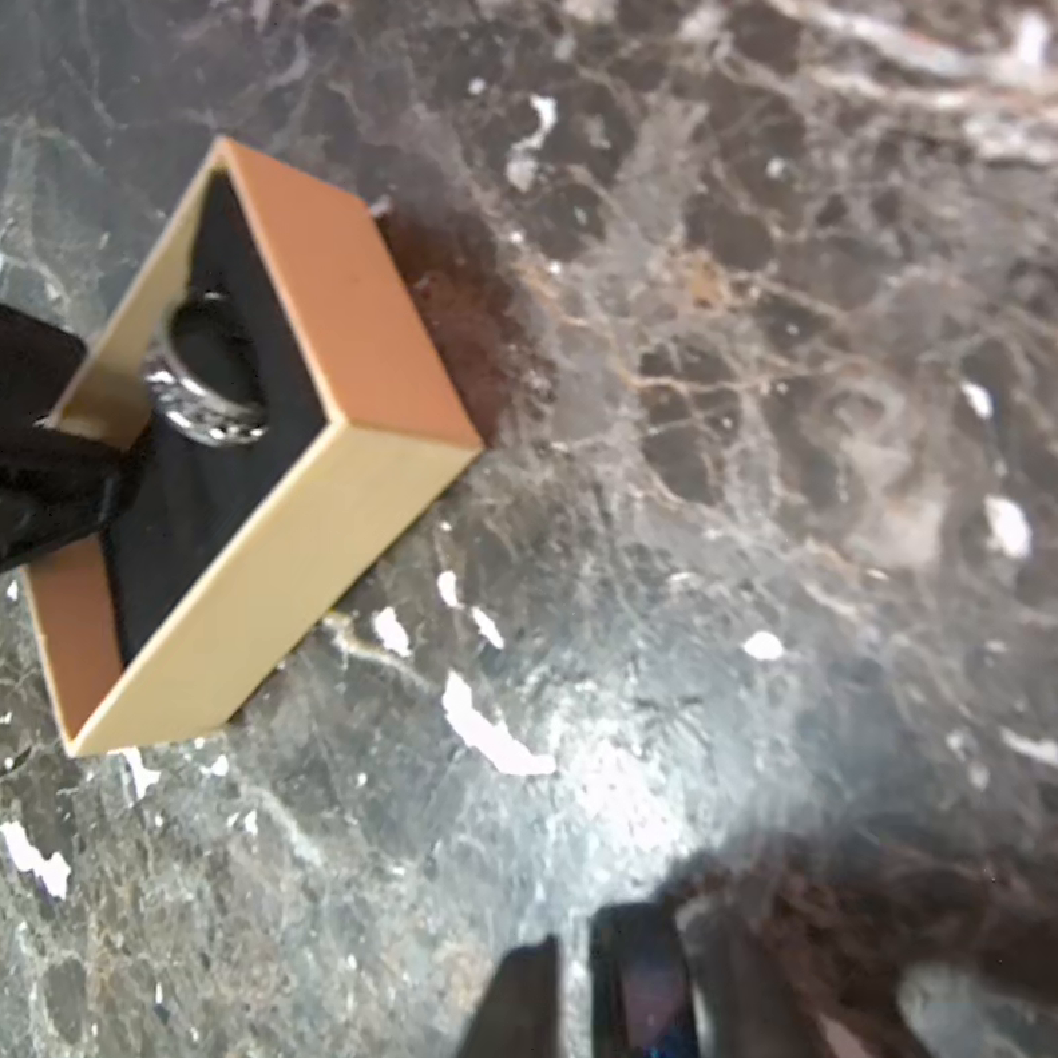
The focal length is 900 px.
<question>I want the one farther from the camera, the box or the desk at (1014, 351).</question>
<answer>the box</answer>
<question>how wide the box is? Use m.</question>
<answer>0.085m</answer>
